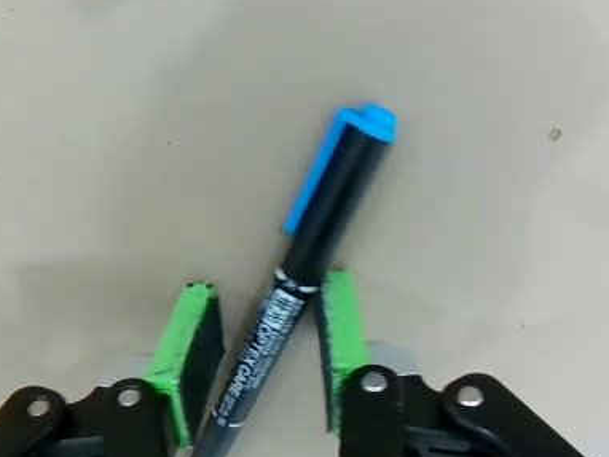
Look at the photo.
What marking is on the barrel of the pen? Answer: White printed text and a barcode
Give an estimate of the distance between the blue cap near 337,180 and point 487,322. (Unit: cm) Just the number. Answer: 7
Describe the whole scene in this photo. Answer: A black marker with a blue cap and clip lies at a slant on a plain, light grey surface. Two black gripper fingers with green pads reach in from the bottom edge, one on each side of the marker. The surface has a few small specks and is otherwise bare.
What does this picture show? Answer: It shows a robot gripper with green-padded fingers positioned around a black and blue marker on a pale surface.
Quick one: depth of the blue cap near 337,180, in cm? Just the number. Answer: 13
